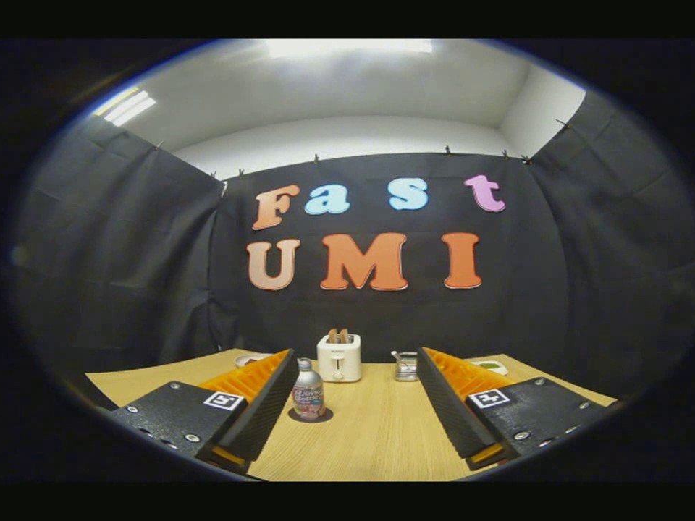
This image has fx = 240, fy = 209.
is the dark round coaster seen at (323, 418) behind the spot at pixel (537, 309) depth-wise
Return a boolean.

false

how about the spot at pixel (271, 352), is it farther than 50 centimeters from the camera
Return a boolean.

true

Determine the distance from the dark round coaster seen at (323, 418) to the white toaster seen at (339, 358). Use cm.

24 centimeters

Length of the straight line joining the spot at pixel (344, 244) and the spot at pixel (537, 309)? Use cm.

96 centimeters

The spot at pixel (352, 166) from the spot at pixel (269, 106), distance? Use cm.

138 centimeters

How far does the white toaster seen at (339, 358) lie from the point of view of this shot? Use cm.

63 centimeters

